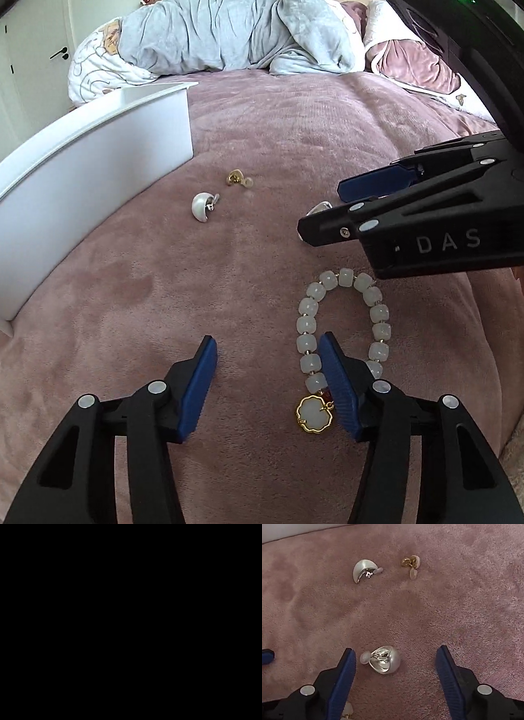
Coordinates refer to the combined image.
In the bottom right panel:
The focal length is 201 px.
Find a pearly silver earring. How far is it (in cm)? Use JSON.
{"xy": [384, 660], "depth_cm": 12.6}
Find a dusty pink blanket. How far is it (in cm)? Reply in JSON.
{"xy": [511, 585], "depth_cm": 15.5}
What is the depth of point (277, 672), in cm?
14.0
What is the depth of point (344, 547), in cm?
21.1
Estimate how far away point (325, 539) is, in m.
0.22
